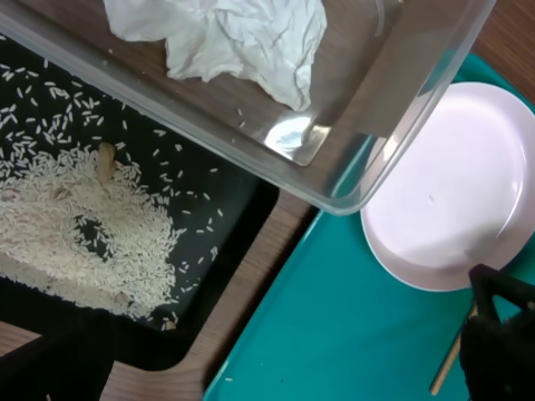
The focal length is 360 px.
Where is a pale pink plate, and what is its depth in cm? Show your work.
Position in the image: (456, 191)
Opposite edges: (404, 282), (527, 109)
Size in pixels = √((527 − 404)² + (282 − 109)²) = 212 px
Actual size ≈ 19.0 cm
Distance from the camera = focal length × actual size ÷ size in pixels = 360 × 19.0 ÷ 212 = 32.3 cm
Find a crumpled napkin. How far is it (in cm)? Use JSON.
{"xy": [233, 40], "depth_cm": 26.0}
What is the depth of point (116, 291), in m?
0.296
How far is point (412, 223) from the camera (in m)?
0.335
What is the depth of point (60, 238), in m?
0.277
